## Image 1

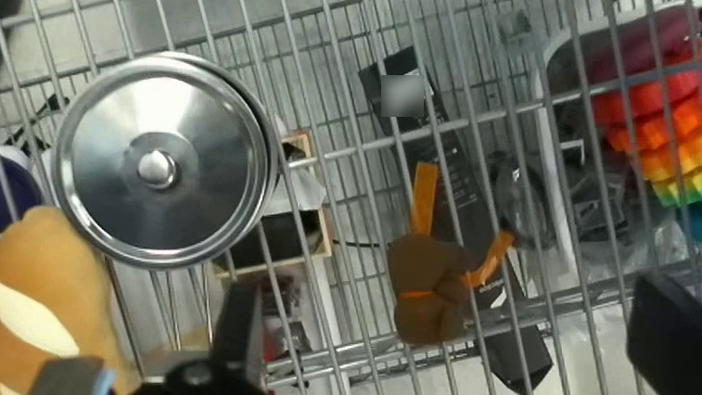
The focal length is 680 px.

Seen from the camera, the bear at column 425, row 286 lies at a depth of 15.1 inches.
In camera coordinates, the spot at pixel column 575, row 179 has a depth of 33.6 inches.
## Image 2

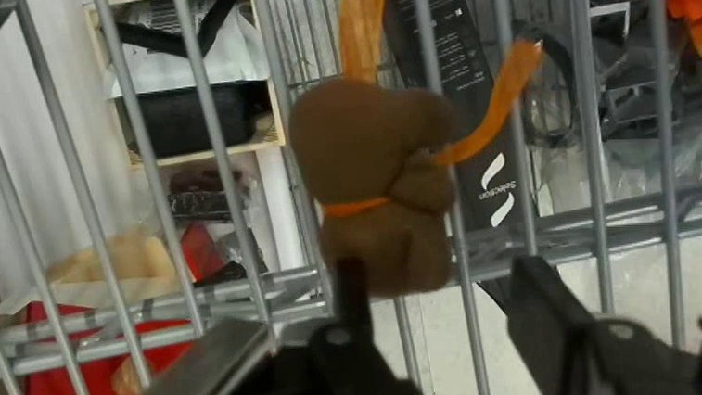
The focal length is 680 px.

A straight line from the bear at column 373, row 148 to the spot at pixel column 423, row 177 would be 0.7 inches long.
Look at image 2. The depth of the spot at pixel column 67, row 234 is 24.6 inches.
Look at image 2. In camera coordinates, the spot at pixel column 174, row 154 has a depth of 21.5 inches.
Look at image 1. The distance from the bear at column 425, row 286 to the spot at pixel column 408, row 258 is 0.7 inches.
